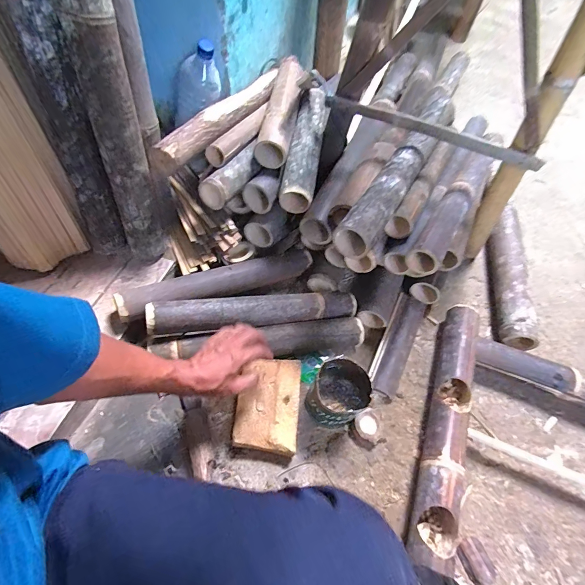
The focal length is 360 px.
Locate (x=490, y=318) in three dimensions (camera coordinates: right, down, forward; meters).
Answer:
(0.469, 0.061, 0.850)

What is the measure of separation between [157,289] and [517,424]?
0.762 m

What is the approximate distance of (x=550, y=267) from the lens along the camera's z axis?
3.081 ft

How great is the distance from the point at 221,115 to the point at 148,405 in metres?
0.605

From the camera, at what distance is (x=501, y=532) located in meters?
0.613

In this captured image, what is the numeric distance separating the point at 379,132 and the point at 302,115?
0.646 feet

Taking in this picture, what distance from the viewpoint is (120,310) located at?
674 millimetres

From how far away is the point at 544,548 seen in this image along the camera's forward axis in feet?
1.975

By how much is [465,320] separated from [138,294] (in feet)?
2.189

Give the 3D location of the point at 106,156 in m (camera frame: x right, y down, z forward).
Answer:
(-0.328, -0.240, 0.635)

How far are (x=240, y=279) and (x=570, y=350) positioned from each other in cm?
76.1

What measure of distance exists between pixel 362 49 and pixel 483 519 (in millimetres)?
869

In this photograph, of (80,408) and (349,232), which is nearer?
(349,232)

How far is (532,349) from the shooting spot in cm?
80.5

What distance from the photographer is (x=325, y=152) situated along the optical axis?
835mm

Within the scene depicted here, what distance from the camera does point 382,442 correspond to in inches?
27.01

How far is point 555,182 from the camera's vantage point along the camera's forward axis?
1.120m

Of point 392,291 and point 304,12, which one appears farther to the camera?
point 304,12

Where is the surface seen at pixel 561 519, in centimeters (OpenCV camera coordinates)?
(47.0, 39.6, 62.7)

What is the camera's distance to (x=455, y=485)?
0.579 m

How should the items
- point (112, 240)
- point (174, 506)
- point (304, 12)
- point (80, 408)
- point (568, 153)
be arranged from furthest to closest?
1. point (568, 153)
2. point (304, 12)
3. point (112, 240)
4. point (80, 408)
5. point (174, 506)

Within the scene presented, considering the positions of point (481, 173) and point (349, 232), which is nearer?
point (349, 232)

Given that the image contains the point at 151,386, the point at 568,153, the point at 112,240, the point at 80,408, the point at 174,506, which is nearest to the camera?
the point at 174,506
